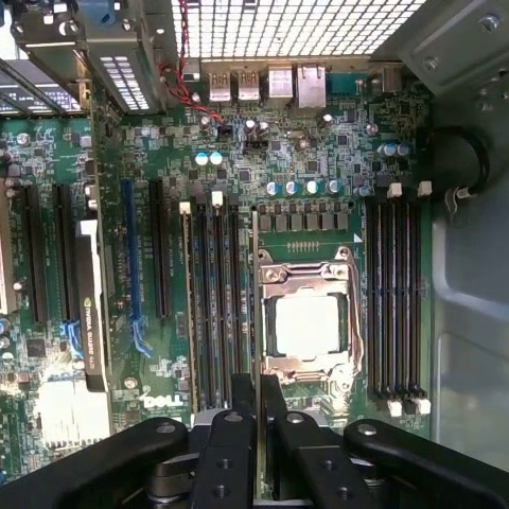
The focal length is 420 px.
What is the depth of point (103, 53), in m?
0.172
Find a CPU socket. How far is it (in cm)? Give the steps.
Location: (310, 299)
Edge pixels: (309, 263), (314, 381)
Span in pixels = √((314 - 309)² + (381 - 263)²) = 118 px
Physical span ≈ 8.1 cm
Depth = focal length × physical span / span in pixels = 420 × 8.1 / 118 = 28.8 cm
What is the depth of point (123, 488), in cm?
8.8
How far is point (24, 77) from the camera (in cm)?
19.7
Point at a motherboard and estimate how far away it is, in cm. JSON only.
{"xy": [142, 259], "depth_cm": 27.8}
